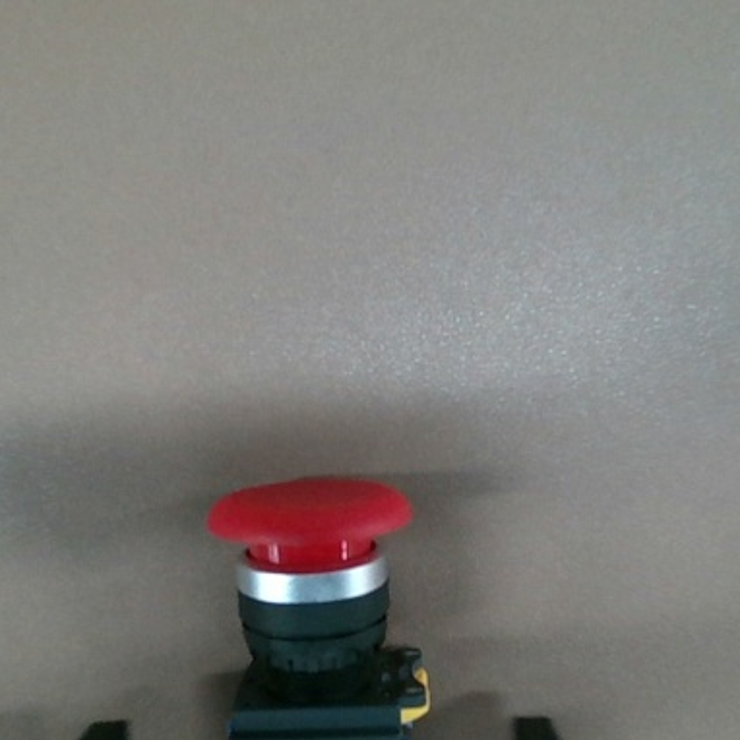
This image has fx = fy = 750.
Prompt: What is the real-world size of the red button at pixel (308, 524) at its longest? Reply in plain English.
Response: I make the red button at pixel (308, 524) about 40 millimetres.

